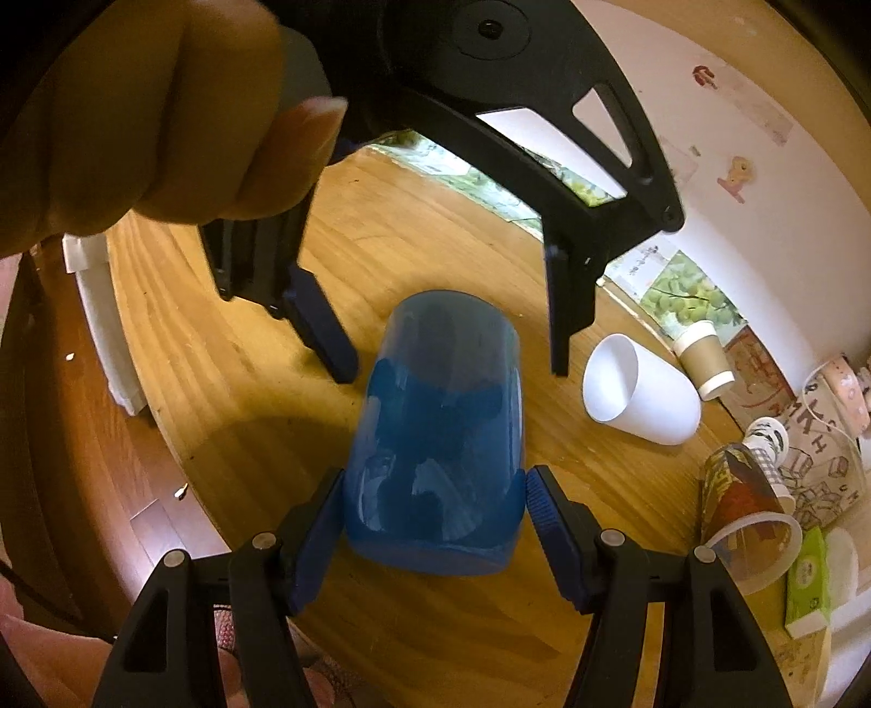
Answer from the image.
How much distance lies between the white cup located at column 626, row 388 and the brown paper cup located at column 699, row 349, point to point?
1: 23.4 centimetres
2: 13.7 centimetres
1
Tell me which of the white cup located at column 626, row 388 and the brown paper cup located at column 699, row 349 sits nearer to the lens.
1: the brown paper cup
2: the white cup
2
